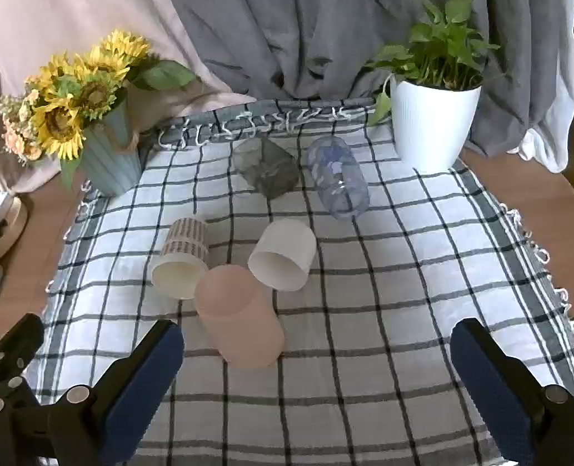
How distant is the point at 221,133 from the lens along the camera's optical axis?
0.66 metres

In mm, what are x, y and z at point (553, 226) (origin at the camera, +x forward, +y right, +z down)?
(410, 407, -7)

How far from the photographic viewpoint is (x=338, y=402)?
12.17 inches

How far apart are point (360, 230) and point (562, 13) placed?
1.603 ft

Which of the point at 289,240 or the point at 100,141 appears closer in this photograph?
the point at 289,240

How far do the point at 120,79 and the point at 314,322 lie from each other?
1.421ft

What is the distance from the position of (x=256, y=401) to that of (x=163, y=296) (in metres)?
0.19

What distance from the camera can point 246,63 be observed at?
565 millimetres

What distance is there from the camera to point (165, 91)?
59.7 centimetres

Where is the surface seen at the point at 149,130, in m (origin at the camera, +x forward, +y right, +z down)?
(0.650, -0.290, -0.209)

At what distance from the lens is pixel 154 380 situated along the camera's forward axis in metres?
0.09

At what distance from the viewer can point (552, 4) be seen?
1.008 feet

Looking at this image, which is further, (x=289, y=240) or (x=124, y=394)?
(x=289, y=240)

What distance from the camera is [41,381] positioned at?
1.140 feet

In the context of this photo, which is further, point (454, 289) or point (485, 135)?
point (485, 135)

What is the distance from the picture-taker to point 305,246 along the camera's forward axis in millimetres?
386

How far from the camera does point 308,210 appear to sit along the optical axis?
0.50 metres

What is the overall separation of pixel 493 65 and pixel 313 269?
44.7cm

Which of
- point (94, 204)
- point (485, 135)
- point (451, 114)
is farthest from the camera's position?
point (94, 204)

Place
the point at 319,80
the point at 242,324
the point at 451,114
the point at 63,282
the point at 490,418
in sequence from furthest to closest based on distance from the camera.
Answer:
1. the point at 319,80
2. the point at 63,282
3. the point at 451,114
4. the point at 242,324
5. the point at 490,418

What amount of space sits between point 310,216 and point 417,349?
237 mm

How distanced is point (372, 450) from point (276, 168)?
1.272 feet

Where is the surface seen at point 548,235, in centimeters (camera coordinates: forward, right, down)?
(40.2, 38.6, 0.6)
